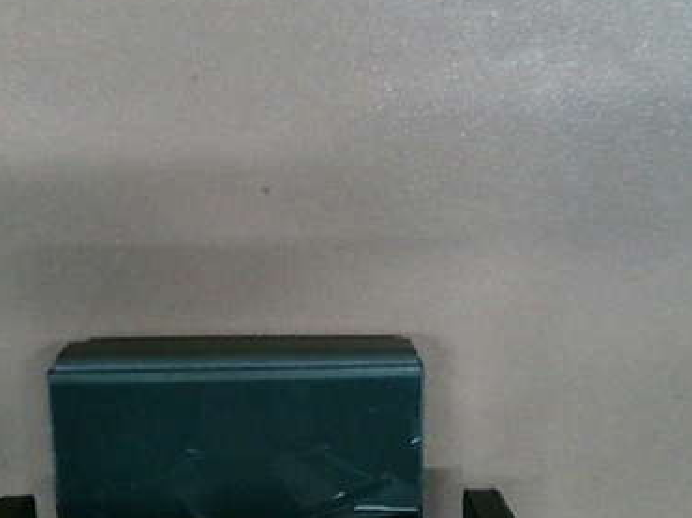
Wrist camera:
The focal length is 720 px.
The camera is separated from the spot at 442,360 by six inches.
The photo places the spot at 571,40 at a depth of six inches.
In this image, the depth of the spot at 23,38 is roughly five inches.
Measured from the camera, the spot at 676,498 is six inches away.
